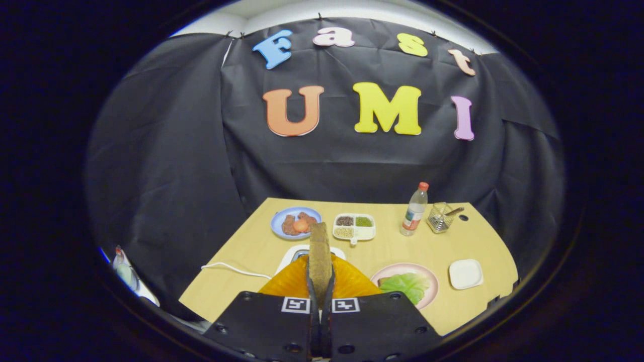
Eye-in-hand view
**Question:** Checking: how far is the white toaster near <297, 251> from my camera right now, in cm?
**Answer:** 28.8 cm.

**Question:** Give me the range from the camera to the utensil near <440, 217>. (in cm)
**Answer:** 50.5 cm.

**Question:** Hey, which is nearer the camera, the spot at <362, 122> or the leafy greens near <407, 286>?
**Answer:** The leafy greens near <407, 286>.

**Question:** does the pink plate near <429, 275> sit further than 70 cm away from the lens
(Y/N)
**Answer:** N.

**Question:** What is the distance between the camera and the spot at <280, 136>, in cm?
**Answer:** 79.5 cm.

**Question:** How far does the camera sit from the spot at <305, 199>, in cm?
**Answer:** 90.3 cm.

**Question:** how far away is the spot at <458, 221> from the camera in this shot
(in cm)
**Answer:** 55.8 cm.

